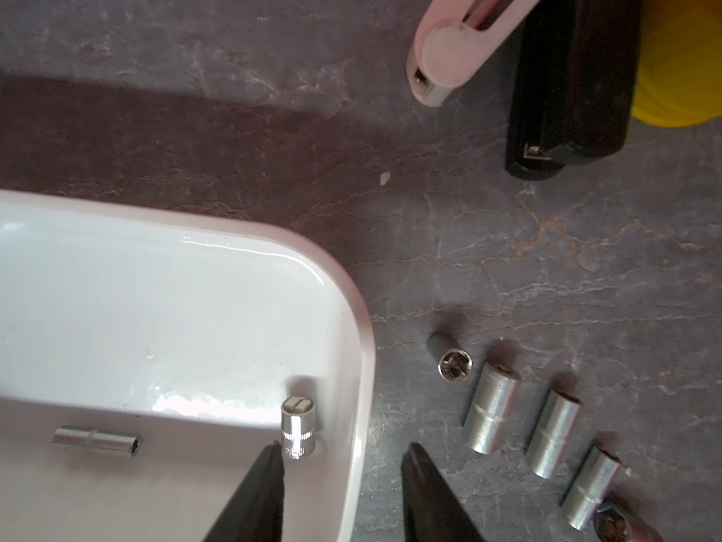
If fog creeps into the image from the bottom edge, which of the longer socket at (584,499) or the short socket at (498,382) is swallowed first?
the longer socket
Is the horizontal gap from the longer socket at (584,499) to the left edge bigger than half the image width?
yes
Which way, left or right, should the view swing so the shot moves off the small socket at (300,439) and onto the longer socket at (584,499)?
right
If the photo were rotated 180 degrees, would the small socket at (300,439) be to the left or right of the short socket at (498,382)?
right
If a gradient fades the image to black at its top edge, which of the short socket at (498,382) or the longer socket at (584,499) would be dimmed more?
the short socket
